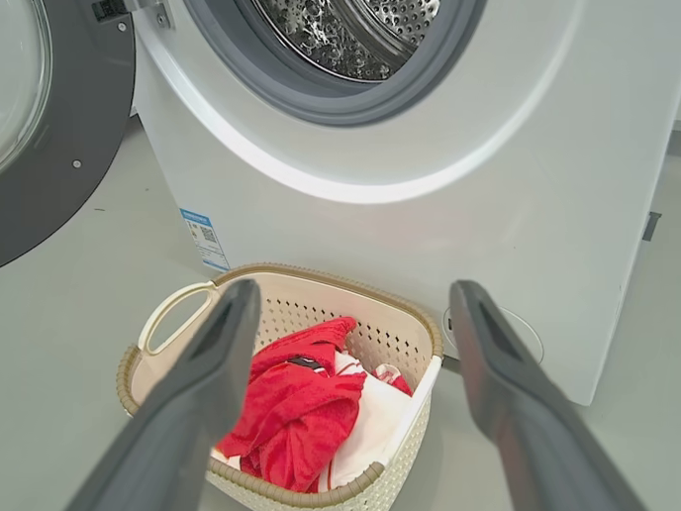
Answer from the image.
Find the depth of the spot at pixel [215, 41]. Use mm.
approx. 511 mm
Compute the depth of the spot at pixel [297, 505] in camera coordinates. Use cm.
approx. 39.1 cm
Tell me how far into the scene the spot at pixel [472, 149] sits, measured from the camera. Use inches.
approx. 17.1 in
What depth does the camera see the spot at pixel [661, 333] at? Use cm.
approx. 61.9 cm
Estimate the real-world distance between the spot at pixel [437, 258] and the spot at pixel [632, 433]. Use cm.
approx. 29.3 cm
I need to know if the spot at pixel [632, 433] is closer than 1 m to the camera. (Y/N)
Y
